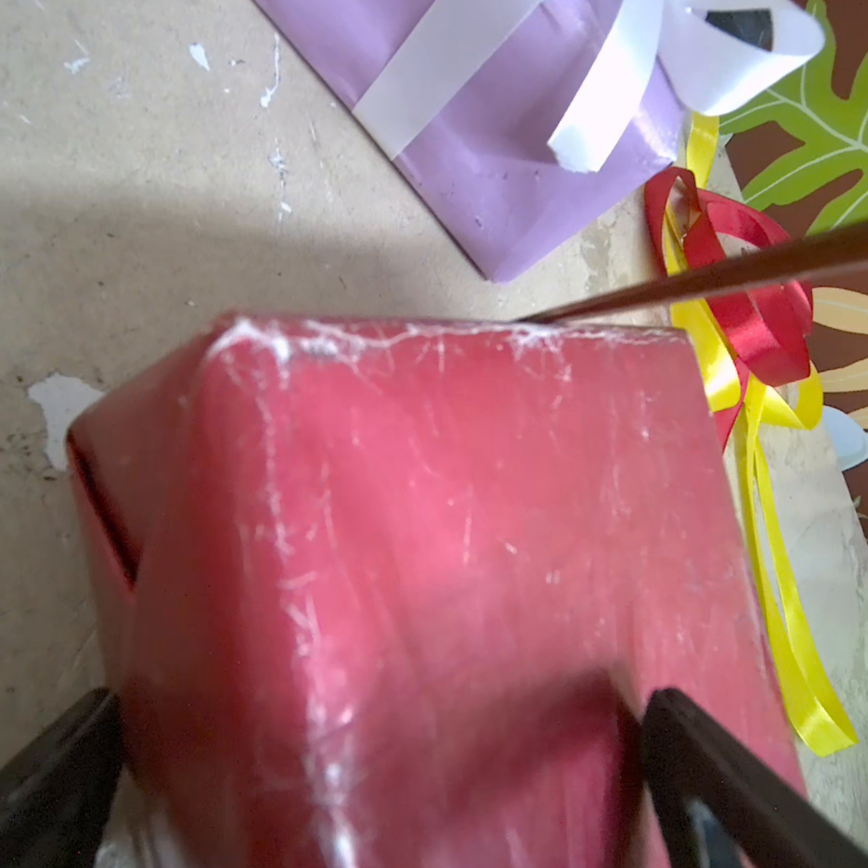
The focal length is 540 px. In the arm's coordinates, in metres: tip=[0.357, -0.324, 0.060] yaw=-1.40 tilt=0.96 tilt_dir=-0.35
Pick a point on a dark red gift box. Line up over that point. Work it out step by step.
Dark red gift box: at (440, 543)
Where the gripper would land: (390, 723)
Error right in the image ≈ -0.012 m (measured in the arm's xy plane; from this camera angle, the point appears right of the landing spot)
Error up in the image ≈ 0.025 m
Image right, in the arm's axes = (cos(yaw), sin(yaw)) = (cos(-1.40), sin(-1.40)) = (0.170, -0.985)
Image up, in the arm's axes = (-sin(yaw), cos(yaw)) = (0.985, 0.170)
Move = error right × image right + error up × image up = -0.012 × (0.170, -0.985) + 0.025 × (0.985, 0.170) = (0.023, 0.016) m
Goal = tip + move = (0.357, -0.324) + (0.023, 0.016) = (0.380, -0.308) m
Length of the move = √(0.023² + 0.016²) = 0.028 m
Lined up before the move (within 0.02 m)? 0.028 ≥ 0.02, so no
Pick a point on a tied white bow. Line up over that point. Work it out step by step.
Tied white bow: at (699, 40)
Where the gripper would land: (390, 723)
Error right in the image ≈ 0.079 m
Error up in the image ≈ 0.163 m
Image right, in the arm's axes = (cos(yaw), sin(yaw)) = (cos(-1.40), sin(-1.40)) = (0.170, -0.985)
Image up, in the arm's axes = (-sin(yaw), cos(yaw)) = (0.985, 0.170)
Move = error right × image right + error up × image up = 0.079 × (0.170, -0.985) + 0.163 × (0.985, 0.170) = (0.174, -0.050) m
Goal = tip + move = (0.357, -0.324) + (0.174, -0.050) = (0.531, -0.374) m
Length of the move = √(0.174² + (-0.050)²) = 0.181 m
Lined up before the move (within 0.02 m)? 0.181 ≥ 0.02, so no
